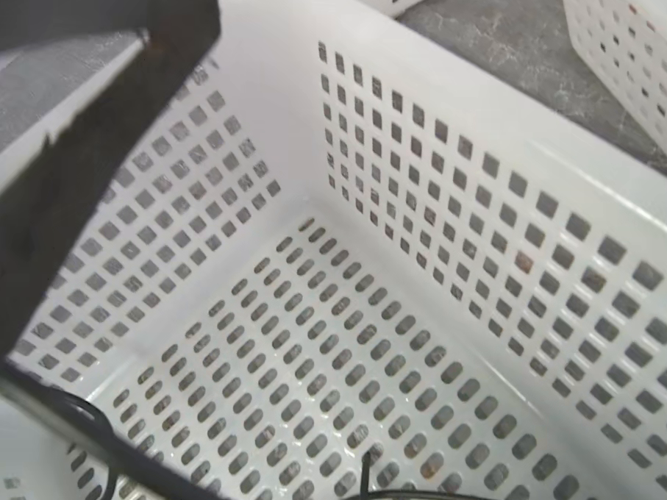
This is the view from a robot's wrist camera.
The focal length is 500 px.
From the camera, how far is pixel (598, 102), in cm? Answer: 26.4 cm.
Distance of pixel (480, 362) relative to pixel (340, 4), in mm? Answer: 146 mm.
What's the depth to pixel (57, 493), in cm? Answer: 23.1 cm.
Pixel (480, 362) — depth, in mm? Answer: 214 mm.
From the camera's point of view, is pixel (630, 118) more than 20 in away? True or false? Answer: False.
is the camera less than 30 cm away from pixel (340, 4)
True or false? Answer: True.
